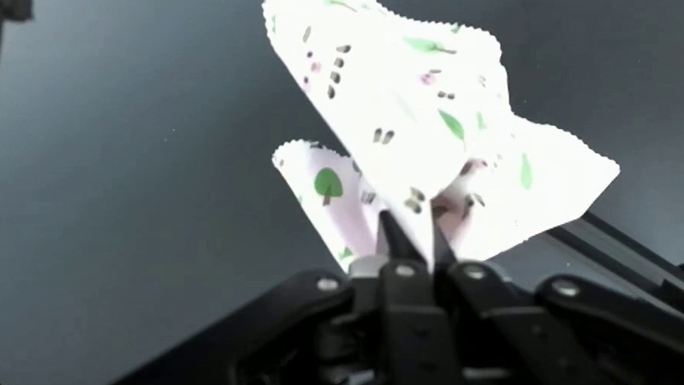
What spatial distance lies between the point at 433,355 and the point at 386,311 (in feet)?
0.050

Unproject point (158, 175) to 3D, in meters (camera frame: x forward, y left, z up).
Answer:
(0.478, 0.161, 0.015)

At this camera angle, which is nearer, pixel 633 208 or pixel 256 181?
pixel 256 181

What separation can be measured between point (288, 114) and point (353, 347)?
1.173 ft

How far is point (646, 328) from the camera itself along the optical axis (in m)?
0.111

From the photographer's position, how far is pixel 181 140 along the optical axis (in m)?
0.465

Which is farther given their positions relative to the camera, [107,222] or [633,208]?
[633,208]

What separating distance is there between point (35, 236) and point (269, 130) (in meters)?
0.238

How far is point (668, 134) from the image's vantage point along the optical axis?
0.512 metres

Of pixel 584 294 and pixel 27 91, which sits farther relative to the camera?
pixel 27 91

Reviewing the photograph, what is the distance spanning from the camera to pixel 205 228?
508 mm

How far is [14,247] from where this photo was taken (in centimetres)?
49.7

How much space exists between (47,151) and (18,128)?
0.093 feet

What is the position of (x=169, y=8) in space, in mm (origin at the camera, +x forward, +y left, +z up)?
(416, 131, 140)

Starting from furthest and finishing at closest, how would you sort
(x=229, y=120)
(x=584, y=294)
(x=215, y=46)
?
1. (x=229, y=120)
2. (x=215, y=46)
3. (x=584, y=294)

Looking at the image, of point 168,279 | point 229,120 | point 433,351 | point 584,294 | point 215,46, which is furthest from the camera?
point 168,279

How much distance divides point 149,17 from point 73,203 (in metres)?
0.182

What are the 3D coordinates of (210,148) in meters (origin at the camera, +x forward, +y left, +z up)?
(0.472, 0.113, 0.038)

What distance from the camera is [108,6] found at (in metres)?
0.410

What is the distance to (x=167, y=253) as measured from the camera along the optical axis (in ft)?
1.694

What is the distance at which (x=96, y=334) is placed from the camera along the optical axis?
0.554 m

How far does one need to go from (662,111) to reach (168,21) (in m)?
0.423

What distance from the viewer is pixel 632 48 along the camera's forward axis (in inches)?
18.52
